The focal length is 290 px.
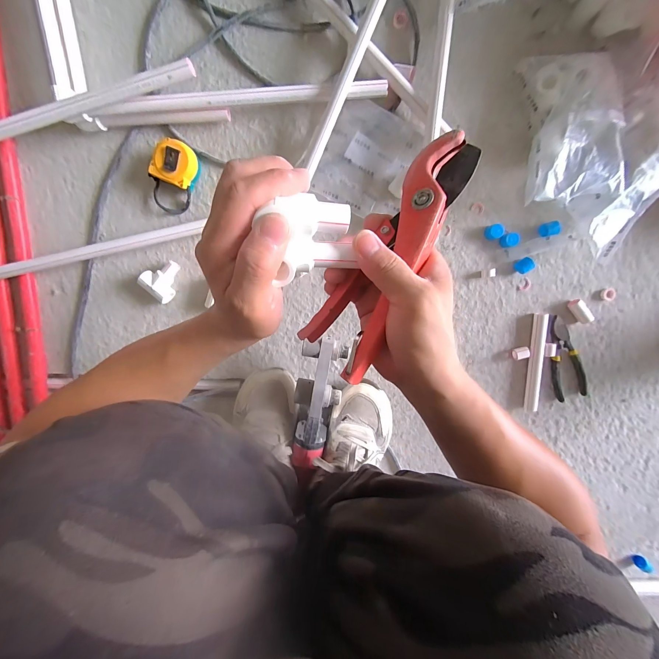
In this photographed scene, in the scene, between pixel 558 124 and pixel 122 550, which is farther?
pixel 558 124

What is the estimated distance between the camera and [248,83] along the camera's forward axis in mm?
464

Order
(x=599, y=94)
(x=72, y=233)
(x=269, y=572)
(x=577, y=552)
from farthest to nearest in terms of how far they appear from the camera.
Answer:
(x=72, y=233) > (x=599, y=94) > (x=269, y=572) > (x=577, y=552)

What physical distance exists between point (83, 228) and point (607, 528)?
3.776ft

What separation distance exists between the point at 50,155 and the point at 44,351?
329mm

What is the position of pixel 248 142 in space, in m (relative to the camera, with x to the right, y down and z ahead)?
(-0.132, -0.305, 0.479)

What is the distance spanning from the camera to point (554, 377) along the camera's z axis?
538 millimetres

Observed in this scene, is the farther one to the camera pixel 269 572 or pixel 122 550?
pixel 269 572

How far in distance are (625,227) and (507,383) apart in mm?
300

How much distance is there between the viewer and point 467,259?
508mm

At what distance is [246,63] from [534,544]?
25.56 inches

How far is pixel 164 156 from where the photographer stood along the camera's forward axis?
44.9cm

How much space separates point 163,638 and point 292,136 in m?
0.57

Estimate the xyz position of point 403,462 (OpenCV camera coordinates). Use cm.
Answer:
(14.4, 25.9, 57.5)

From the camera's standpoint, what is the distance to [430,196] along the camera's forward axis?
0.23 meters

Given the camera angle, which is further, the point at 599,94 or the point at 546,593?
the point at 599,94

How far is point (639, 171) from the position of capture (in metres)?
0.42

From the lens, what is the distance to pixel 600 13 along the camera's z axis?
16.90 inches

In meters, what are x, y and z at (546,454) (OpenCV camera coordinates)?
(0.195, 0.113, 0.264)

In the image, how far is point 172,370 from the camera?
0.874 ft

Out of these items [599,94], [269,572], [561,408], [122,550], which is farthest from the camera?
[561,408]

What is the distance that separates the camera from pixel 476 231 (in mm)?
505

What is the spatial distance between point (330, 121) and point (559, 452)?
0.71 meters
